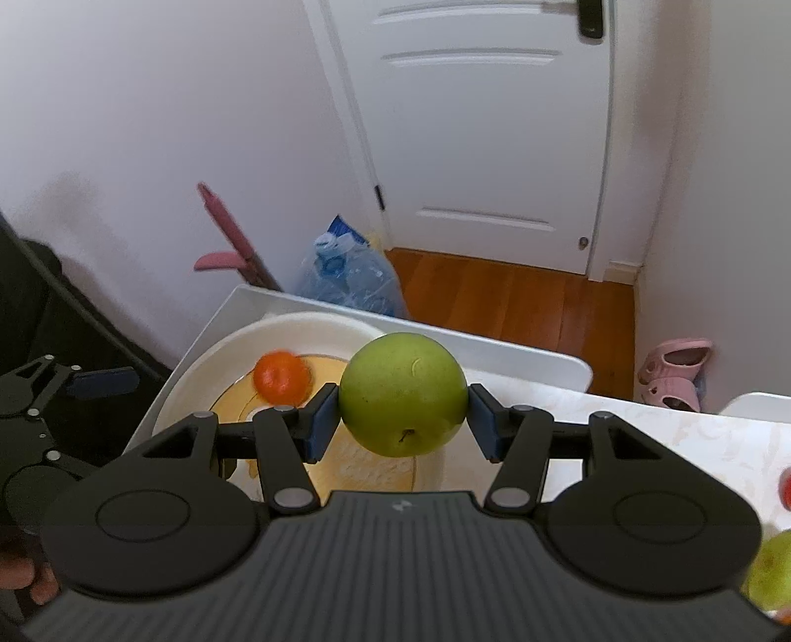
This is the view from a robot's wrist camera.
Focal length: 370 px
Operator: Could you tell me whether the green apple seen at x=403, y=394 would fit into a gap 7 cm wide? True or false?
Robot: True.
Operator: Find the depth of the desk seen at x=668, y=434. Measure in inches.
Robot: About 6.9 in from the camera.
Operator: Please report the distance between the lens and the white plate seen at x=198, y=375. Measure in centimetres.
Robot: 23.9 cm from the camera.
